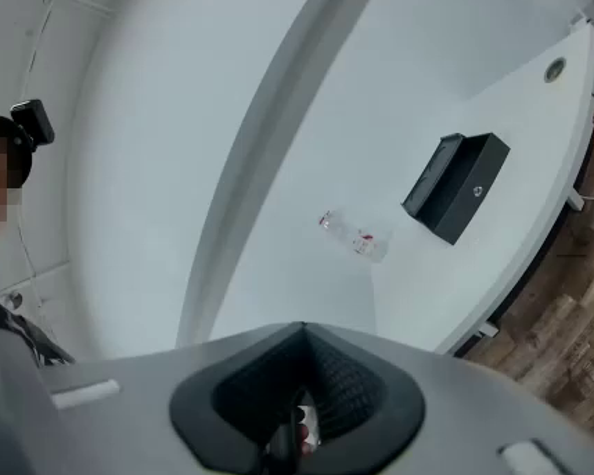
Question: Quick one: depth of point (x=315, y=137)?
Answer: 77.2 cm

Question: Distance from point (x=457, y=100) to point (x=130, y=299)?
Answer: 208.8 cm

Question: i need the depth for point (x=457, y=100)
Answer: 57.7 cm

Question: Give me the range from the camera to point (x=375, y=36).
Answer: 58.4 cm

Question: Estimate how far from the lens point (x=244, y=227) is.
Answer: 97.3 cm

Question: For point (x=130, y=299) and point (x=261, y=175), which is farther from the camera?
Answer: point (x=130, y=299)

